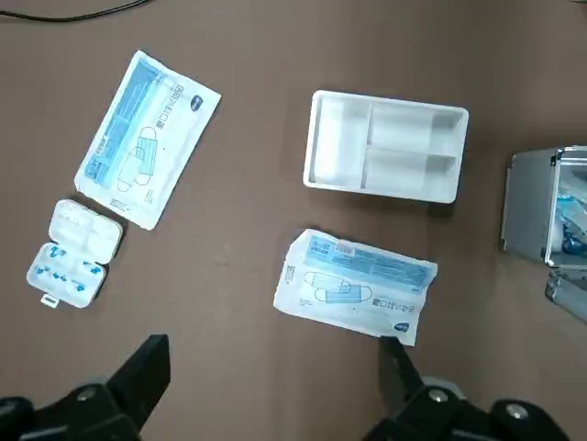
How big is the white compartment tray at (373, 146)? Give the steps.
True span ≈ 23.6 cm
Edges: (308, 137), (461, 156)
Span in the image = sqrt((461 - 308)^2 + (156 - 137)^2) = 154 px
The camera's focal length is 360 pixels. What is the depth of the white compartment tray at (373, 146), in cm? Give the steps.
Distance = focal length * true span / span in the image = 360 * 23.6 / 154 = 55.2 cm
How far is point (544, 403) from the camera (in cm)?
60.9
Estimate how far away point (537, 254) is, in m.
0.48
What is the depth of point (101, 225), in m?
0.57
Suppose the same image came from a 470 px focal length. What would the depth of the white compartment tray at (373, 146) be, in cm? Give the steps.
Distance = focal length * true span / span in the image = 470 * 23.6 / 154 = 72.0 cm
